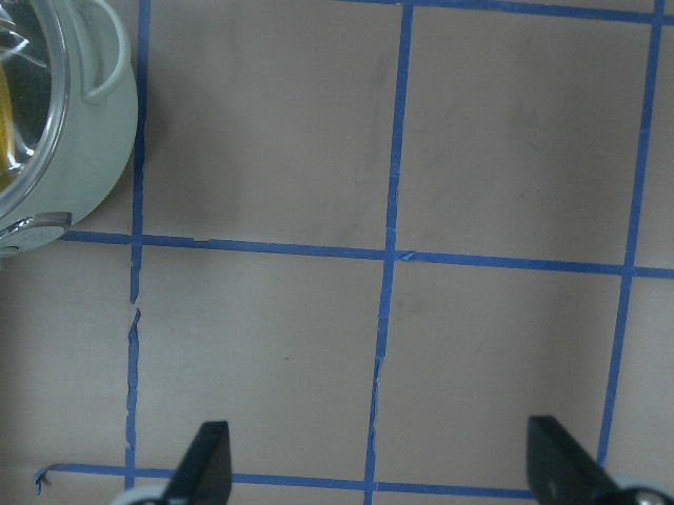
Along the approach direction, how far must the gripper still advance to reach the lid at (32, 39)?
~0.272 m.
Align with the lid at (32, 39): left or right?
Left.
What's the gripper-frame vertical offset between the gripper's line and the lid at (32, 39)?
Up by 0.213 m.
